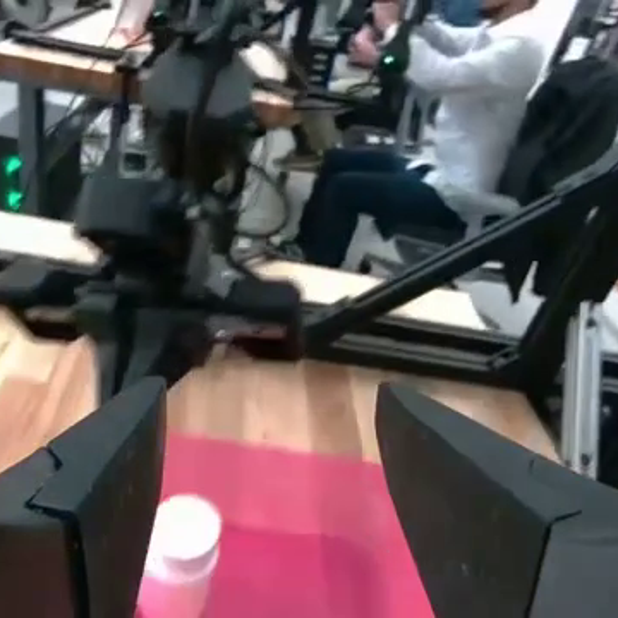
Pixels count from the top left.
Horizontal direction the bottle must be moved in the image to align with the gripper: right.
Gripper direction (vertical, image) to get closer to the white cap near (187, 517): down.
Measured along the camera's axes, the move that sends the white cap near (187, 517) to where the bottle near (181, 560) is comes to 2 mm left, 15 mm down and 17 mm back.
